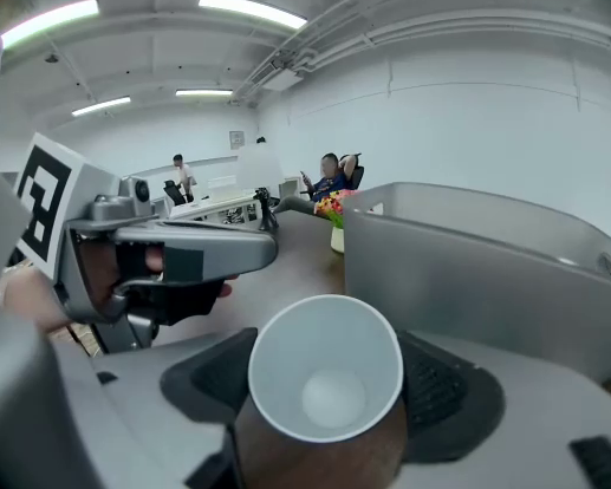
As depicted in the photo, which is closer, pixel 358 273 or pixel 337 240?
pixel 358 273

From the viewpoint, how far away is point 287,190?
463.2 cm

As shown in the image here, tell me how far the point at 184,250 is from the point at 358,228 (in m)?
0.12

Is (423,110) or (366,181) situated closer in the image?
(423,110)

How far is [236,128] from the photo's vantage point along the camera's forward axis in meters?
4.58

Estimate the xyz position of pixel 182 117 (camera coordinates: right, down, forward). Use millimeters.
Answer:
(-3286, -3264, 3626)

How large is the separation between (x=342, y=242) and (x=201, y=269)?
0.46 metres

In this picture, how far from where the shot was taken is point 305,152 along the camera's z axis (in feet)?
12.09

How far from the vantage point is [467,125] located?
4.427 feet

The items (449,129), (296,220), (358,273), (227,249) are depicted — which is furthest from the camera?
(449,129)

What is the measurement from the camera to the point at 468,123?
1.33 m

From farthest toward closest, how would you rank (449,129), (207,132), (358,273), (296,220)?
(207,132), (449,129), (296,220), (358,273)

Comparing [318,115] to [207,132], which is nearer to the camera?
[318,115]

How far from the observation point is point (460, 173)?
162.6 centimetres

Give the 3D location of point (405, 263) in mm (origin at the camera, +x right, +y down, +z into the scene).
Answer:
(71, 14, 113)

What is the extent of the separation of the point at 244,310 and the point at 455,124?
273.3 cm

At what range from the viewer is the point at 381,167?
2.48m

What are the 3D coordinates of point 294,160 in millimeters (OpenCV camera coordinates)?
(-282, -2025, 4037)

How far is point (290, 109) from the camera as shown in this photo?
362.4 centimetres

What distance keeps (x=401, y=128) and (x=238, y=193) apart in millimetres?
2315

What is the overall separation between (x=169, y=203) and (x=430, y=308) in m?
5.23

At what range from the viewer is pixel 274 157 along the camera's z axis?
0.70 metres

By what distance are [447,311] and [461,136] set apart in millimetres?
2594
